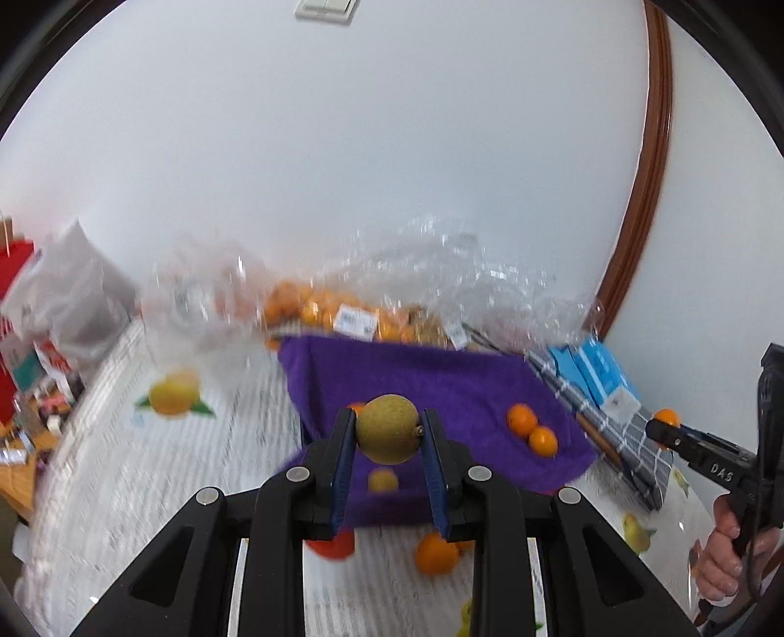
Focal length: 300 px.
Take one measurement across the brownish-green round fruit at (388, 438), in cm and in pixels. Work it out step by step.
Actual size ~ 2.9 cm
Endpoints: (384, 394), (391, 465)
Size in pixels = sqrt((391 - 384)**2 + (465 - 394)**2) = 71 px
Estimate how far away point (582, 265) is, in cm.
60.0
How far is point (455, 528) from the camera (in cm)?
6.5
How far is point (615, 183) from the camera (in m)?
0.496
